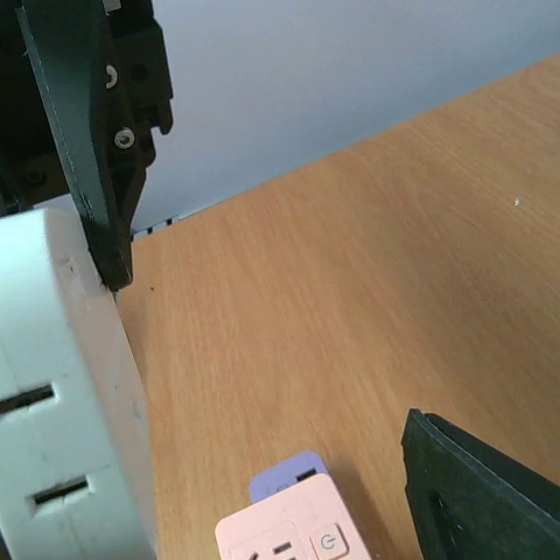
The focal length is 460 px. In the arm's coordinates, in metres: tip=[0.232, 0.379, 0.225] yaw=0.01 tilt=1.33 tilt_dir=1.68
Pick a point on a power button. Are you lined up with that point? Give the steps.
Power button: at (329, 543)
Where the gripper would land if lowered straight down: (218, 439)
Error right in the picture: about 0.001 m
Error up in the picture: about 0.020 m, ignoring height (the point only appears below the landing spot because of the viewpoint)
Picture right, in the arm's axes = (cos(yaw), sin(yaw)) = (cos(0.01), sin(0.01)) = (1.000, 0.010)
Picture up, in the arm's axes = (-sin(yaw), cos(yaw)) = (-0.010, 1.000)
Move = error right * picture right + error up * picture up = 0.001 * (1.000, 0.010) + 0.020 * (-0.010, 1.000) = (0.001, 0.020) m
Goal = tip + move = (0.232, 0.379) + (0.001, 0.020) = (0.233, 0.399) m
Distance to move = sqrt(0.001^2 + 0.020^2) = 0.02002 m
Lined up (within 0.02 m)? 0.02002 >= 0.02, so no
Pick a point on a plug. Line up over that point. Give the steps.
Plug: at (306, 463)
Where the gripper would land if lowered straight down: (218, 439)
Error right in the picture: about -0.014 m, ignoring height (the point only appears right of the landing spot because of the viewpoint)
Error up in the picture: about 0.086 m, ignoring height (the point only appears below the landing spot because of the viewpoint)
Picture right, in the arm's axes = (cos(yaw), sin(yaw)) = (cos(0.01), sin(0.01)) = (1.000, 0.010)
Picture up, in the arm's axes = (-sin(yaw), cos(yaw)) = (-0.010, 1.000)
Move = error right * picture right + error up * picture up = -0.014 * (1.000, 0.010) + 0.086 * (-0.010, 1.000) = (-0.015, 0.086) m
Goal = tip + move = (0.232, 0.379) + (-0.015, 0.086) = (0.217, 0.465) m
Distance to move = sqrt((-0.015)^2 + 0.086^2) = 0.087 m
Already lined up (within 0.02 m)? 0.087 >= 0.02, so no
